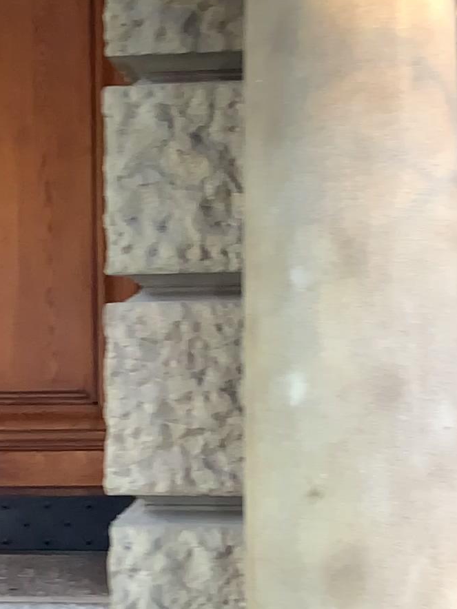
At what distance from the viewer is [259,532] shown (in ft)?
6.23

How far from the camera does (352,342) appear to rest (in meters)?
1.83

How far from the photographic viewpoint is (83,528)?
4.16 m

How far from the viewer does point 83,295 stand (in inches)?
166

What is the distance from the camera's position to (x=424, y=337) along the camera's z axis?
1855 mm

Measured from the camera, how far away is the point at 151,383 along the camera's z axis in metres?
2.52

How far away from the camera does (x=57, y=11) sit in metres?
4.24

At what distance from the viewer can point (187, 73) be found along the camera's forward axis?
254cm

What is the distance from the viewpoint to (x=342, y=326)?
72.2 inches
